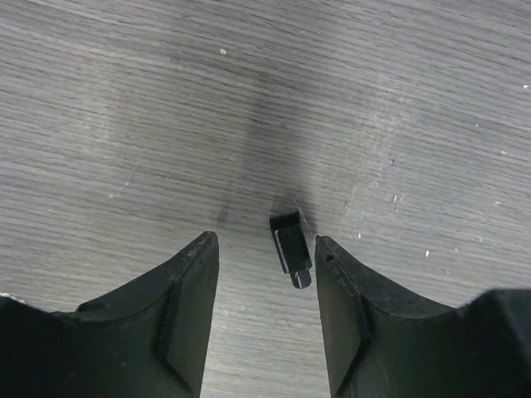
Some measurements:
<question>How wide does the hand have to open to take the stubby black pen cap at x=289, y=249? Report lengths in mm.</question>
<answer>13</answer>
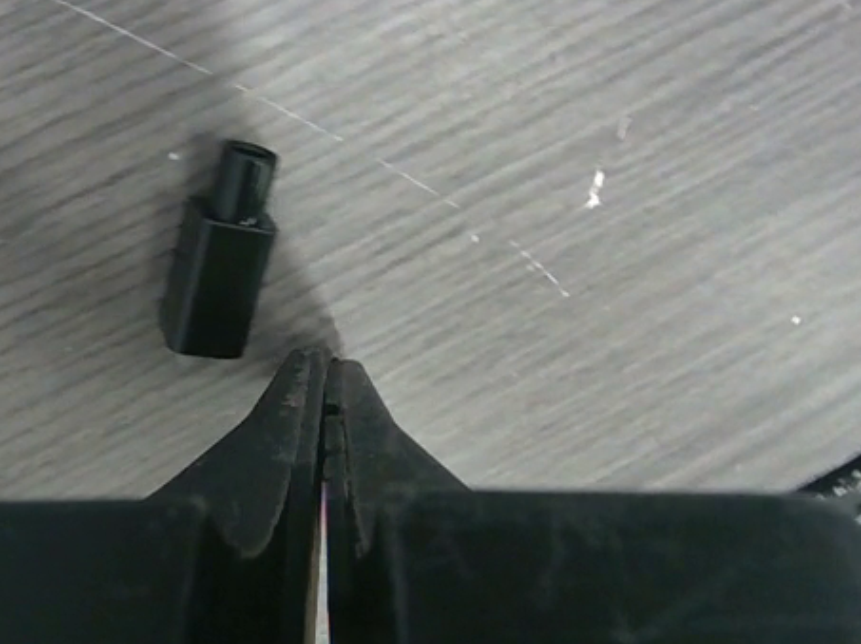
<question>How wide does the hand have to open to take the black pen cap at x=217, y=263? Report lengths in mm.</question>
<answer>15</answer>
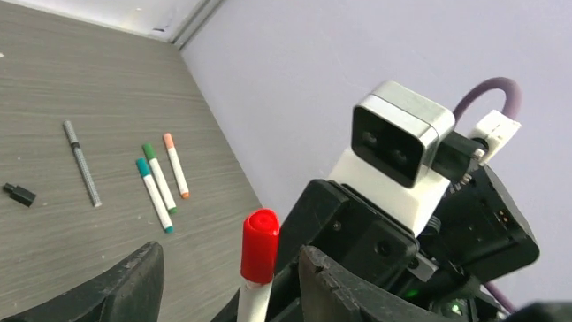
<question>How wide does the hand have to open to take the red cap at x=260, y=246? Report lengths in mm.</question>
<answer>12</answer>
